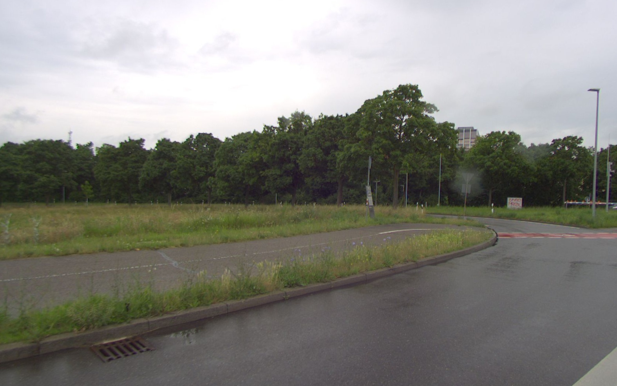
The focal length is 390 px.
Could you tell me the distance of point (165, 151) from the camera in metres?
74.9

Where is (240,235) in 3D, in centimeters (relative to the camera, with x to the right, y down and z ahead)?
(-187, 112, 1076)

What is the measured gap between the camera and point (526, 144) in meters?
60.7

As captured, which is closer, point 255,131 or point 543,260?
point 543,260

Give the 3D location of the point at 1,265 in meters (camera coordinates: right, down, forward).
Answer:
(-4.95, 1.12, 6.42)

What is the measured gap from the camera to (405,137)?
118 ft

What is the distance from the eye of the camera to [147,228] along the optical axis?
11.8 m

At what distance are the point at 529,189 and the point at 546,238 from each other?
5824 cm

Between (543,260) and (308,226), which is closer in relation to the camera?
(543,260)

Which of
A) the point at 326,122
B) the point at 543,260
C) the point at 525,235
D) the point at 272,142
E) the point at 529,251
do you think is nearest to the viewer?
the point at 543,260

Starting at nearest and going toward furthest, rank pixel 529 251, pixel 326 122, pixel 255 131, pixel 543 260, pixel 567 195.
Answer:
pixel 543 260
pixel 529 251
pixel 326 122
pixel 255 131
pixel 567 195

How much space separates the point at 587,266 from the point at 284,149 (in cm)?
4043

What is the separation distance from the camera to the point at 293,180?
51.0m

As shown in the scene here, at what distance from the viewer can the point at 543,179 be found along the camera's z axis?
217 ft

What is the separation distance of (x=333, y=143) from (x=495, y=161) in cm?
3418

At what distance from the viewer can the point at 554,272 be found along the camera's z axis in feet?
25.6

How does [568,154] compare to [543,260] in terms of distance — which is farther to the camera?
[568,154]

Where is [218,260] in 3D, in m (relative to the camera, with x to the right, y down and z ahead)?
(-1.77, 1.28, 7.69)

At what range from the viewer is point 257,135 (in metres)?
51.7

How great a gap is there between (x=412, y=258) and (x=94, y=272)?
628 centimetres

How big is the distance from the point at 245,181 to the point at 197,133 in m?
23.9

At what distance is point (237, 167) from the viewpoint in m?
57.1

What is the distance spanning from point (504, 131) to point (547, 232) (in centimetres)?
5126
